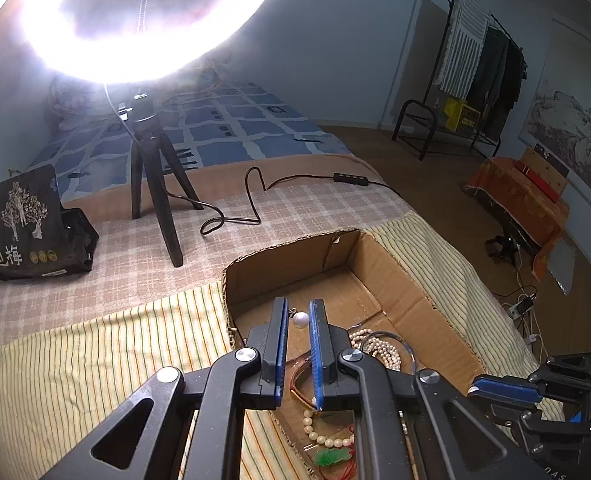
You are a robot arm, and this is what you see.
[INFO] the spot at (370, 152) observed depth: 152.6 cm
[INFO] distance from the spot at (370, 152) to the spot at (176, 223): 146.5 cm
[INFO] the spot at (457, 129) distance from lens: 162.6 cm
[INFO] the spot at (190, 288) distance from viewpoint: 26.6 cm
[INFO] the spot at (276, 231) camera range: 35.4 cm
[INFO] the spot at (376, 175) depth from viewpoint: 55.9 cm
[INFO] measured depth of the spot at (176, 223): 33.9 cm
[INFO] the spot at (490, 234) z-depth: 109.2 cm
